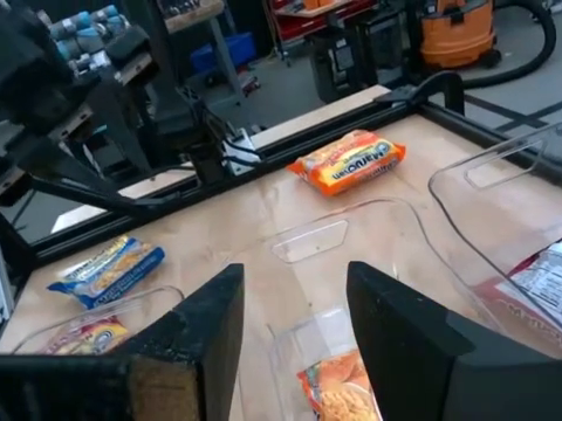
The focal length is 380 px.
depth separation the surface at (516, 214) to the surface at (176, 129): 13.3cm.
the surface at (511, 255)/the surface at (227, 194) closer to camera: The surface at (511, 255).
depth to the surface at (347, 118): 68.0cm.
nearer the camera, the surface at (353, 381) or the surface at (386, 237): The surface at (353, 381).
